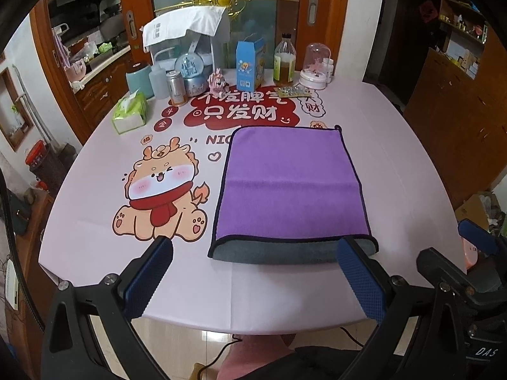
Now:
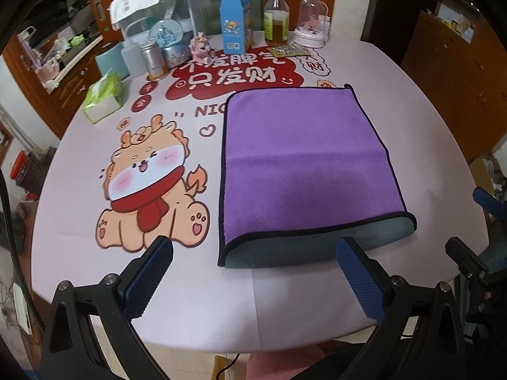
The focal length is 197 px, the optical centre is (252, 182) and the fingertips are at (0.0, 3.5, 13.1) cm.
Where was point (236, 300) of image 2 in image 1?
[217, 285]
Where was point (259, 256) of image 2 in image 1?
[239, 253]
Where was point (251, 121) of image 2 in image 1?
[249, 153]
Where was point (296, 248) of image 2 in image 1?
[269, 250]
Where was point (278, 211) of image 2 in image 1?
[259, 222]
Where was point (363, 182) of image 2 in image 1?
[334, 208]
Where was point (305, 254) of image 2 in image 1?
[276, 256]
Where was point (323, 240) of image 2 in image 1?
[292, 247]
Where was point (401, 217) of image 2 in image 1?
[365, 239]
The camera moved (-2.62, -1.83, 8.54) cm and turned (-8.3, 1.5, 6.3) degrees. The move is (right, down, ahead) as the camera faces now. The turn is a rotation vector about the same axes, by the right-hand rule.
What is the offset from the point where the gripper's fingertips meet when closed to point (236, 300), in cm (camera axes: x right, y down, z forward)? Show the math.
Same point in image 1: (217, 285)
Lens distortion: large, but it mostly cancels out here
Without the rotation = (217, 285) rotated by (8.3, -1.5, -6.3) degrees = (223, 255)
Shift in y = 255 - 300 = -45 px
Pixels from centre = 255 - 182 = 73 px
Depth = (focal length · move down - pixels from centre · move ahead) / shift = (197 · (-1.83) - 73 · 8.54) / (-45) = (-360.51 - 623.42) / (-45) = -983.93 / (-45) = 21.9 cm
Right of the camera ≈ -2.1 cm
Down from the camera ≈ 15.2 cm
Offset = (right, down, depth) - fingertips = (-2.1, 15.2, 21.9) - (0.0, 3.5, 13.1) = (-2.1, 11.7, 8.8) cm
Between the fingers? no
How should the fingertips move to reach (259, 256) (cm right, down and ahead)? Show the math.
Same point in image 1: (239, 253)
Lens distortion: small
Without the rotation = (239, 253) rotated by (8.3, -1.5, -6.3) degrees = (240, 224)
Shift in y = 224 - 256 = -32 px
Pixels from centre = 224 - 182 = 42 px
Depth = (focal length · move down - pixels from centre · move ahead) / shift = (197 · (-1.83) - 42 · 8.54) / (-32) = (-360.51 - 358.68) / (-32) = -719.19 / (-32) = 22.5 cm
Right of the camera ≈ 0.9 cm
Down from the camera ≈ 8.9 cm
Offset = (right, down, depth) - fingertips = (0.9, 8.9, 22.5) - (0.0, 3.5, 13.1) = (0.9, 5.4, 9.4) cm
Between the fingers? no
